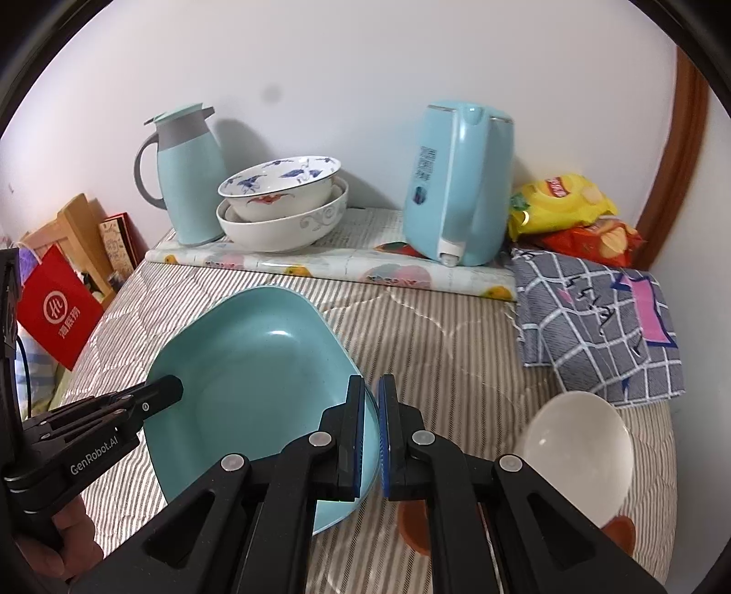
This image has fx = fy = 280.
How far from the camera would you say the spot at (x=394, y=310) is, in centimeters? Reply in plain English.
Measured from the camera, the spot at (x=394, y=310) is 31.8 centimeters away.
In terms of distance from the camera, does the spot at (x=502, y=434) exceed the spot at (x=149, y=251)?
No.
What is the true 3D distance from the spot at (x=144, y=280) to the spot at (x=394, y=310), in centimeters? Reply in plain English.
The distance separating the spot at (x=144, y=280) and the spot at (x=394, y=310) is roughly 43.0 centimeters.
